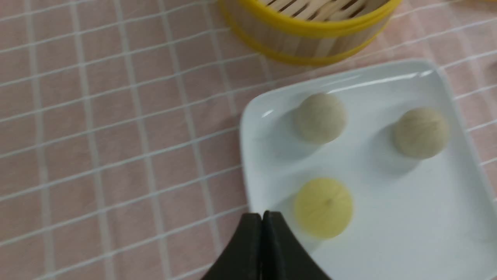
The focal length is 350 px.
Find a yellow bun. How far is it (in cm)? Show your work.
Position in the image: (323, 207)
Opposite edges: (323, 177), (323, 240)
Apparent span = 240 - 177 = 63 px
Physical span: about 5.5 cm
Depth = focal length * physical span / apparent span = 350 * 5.5 / 63 = 30.6 cm
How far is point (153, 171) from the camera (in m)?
0.36
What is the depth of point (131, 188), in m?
0.35
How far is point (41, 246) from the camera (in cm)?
32.6
